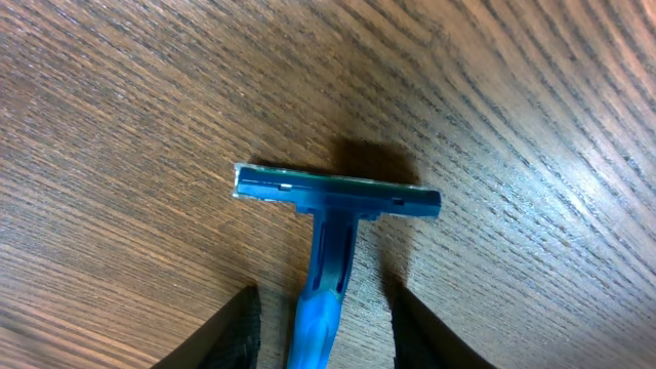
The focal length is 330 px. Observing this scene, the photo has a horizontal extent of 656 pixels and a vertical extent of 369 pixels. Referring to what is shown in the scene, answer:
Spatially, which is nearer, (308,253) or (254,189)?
(254,189)

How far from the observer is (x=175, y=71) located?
0.065 m

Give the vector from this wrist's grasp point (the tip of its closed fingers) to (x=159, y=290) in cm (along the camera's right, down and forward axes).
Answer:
(-4.8, -0.3, 0.1)

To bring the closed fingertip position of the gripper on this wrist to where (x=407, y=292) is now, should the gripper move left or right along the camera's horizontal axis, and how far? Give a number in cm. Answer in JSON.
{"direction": "right", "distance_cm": 2.2}

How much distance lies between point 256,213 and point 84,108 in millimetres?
42

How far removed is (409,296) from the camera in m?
0.085

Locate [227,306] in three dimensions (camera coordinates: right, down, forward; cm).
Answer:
(-2.4, 2.9, 7.9)

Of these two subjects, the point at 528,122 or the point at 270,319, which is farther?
the point at 270,319

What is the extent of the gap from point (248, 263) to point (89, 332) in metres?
0.063

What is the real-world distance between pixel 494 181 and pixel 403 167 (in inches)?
0.89

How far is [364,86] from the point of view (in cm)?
6.7

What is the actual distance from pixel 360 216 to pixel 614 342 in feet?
0.353

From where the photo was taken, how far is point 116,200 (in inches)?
3.14

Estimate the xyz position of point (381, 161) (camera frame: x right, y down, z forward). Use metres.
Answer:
(0.012, -0.005, 0.075)

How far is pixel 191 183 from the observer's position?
7.8cm

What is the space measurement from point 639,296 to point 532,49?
0.088 meters

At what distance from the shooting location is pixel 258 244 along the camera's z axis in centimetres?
8.7

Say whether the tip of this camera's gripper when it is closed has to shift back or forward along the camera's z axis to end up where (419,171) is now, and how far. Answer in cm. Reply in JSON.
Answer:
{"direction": "back", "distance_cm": 1.9}

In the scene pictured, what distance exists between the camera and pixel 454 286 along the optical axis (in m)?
0.096

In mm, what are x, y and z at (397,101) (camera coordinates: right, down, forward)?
(14, -17, 68)

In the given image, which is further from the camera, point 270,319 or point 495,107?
point 270,319

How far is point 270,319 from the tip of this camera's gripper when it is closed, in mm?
20

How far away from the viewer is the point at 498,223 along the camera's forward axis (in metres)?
0.084

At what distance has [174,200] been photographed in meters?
0.080

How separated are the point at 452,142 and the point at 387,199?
0.020m
